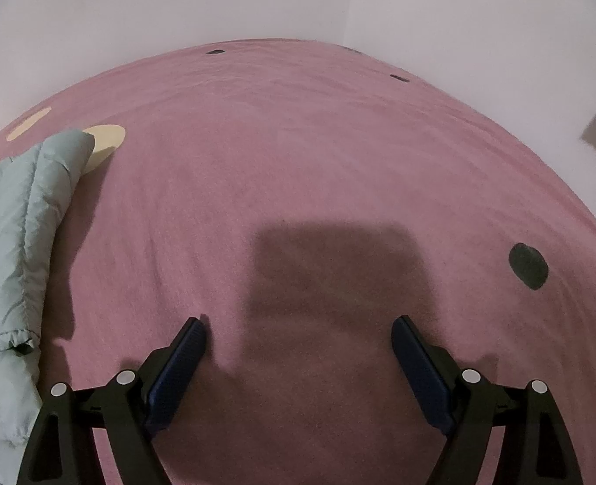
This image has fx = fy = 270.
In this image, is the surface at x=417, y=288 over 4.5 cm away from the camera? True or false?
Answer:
true
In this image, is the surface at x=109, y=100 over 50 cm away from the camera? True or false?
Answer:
false
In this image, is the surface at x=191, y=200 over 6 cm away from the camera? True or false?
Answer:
true
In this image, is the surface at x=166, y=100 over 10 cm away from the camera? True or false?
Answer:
true
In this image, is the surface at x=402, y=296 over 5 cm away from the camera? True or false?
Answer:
true
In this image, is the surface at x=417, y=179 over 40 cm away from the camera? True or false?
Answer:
false
